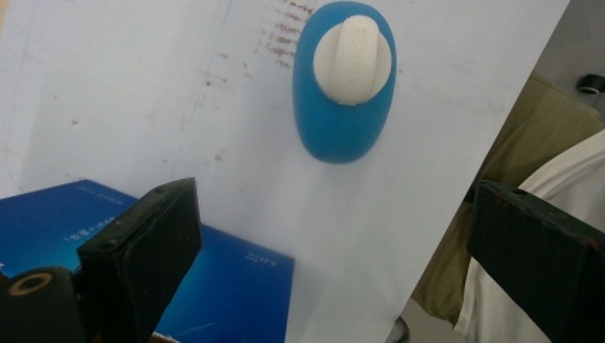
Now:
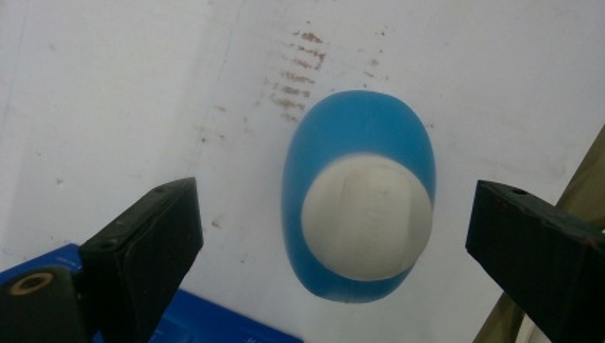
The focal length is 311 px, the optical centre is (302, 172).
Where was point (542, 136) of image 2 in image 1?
[486, 80]
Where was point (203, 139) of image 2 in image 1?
[207, 82]
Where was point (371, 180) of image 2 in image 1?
[356, 23]
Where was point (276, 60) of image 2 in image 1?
[271, 14]
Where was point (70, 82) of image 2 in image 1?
[86, 30]
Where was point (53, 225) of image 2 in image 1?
[68, 162]
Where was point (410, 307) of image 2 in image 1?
[383, 226]
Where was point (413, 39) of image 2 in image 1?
out of view
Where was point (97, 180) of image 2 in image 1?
[111, 121]
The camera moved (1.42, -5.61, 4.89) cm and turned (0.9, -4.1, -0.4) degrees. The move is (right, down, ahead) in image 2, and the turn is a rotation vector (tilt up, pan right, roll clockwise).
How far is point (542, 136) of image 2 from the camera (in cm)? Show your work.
In image 1: (486, 80)
Lens distortion: small
With the camera's turn undone = (486, 80) rotated by (-0.9, 4.1, 0.4) degrees = (517, 83)
Parallax in y = 83 - 136 = -53 px
Pixels from centre = 83 - 172 = -89 px
Depth = (focal length * move down - pixels from centre * move ahead) / parallax = (311 * (-5.61) - (-89) * 4.89) / (-53) = (-1744.71 - (-435.21)) / (-53) = -1309.5 / (-53) = 24.7 cm
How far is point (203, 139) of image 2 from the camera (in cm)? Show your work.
In image 1: (207, 82)
Lens distortion: small
With the camera's turn undone = (207, 82) rotated by (-0.9, 4.1, 0.4) degrees = (232, 88)
Parallax in y = 88 - 139 = -51 px
Pixels from centre = 88 - 172 = -84 px
Depth = (focal length * move down - pixels from centre * move ahead) / parallax = (311 * (-5.61) - (-84) * 4.89) / (-51) = (-1744.71 - (-410.76)) / (-51) = -1333.95 / (-51) = 26.2 cm
